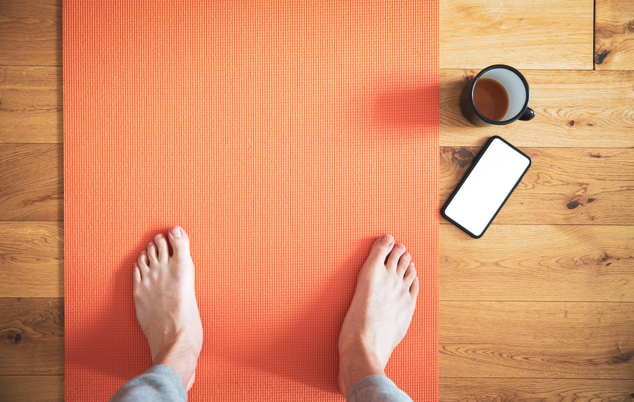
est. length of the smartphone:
5.9 in
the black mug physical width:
3.3 in
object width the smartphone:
2.9 in
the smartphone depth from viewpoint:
24.6 in
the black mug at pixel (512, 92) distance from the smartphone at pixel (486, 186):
5.5 in
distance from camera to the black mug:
22.6 in
